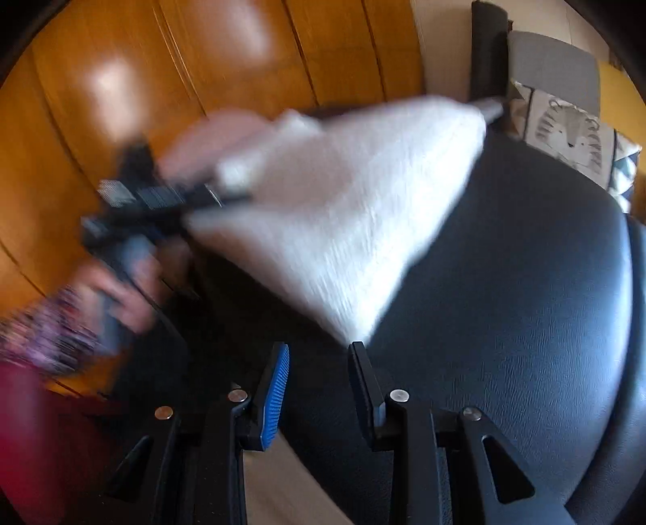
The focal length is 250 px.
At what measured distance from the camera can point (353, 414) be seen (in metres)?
0.14

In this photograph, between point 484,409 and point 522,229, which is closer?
point 484,409

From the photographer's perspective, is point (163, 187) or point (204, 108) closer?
point (163, 187)

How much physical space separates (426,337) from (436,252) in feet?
0.26

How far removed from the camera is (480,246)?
189mm

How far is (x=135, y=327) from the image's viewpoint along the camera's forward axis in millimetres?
192

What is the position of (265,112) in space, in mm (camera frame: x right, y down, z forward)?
(-171, -542, 653)

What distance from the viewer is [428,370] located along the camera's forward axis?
0.472 feet

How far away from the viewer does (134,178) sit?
0.17 meters

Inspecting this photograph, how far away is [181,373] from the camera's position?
187mm

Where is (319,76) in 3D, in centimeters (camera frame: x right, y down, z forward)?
(0.1, -73.3, 66.6)

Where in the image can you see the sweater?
(347,210)

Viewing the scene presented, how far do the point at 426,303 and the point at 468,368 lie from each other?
0.06 metres

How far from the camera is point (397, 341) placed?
0.536ft

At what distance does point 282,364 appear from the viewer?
98mm

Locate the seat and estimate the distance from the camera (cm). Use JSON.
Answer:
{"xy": [525, 283], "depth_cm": 15.5}

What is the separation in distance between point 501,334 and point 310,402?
14.3 cm

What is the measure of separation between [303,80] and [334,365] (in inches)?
34.97

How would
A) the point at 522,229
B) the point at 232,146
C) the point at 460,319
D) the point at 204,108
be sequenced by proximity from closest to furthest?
the point at 460,319, the point at 522,229, the point at 232,146, the point at 204,108
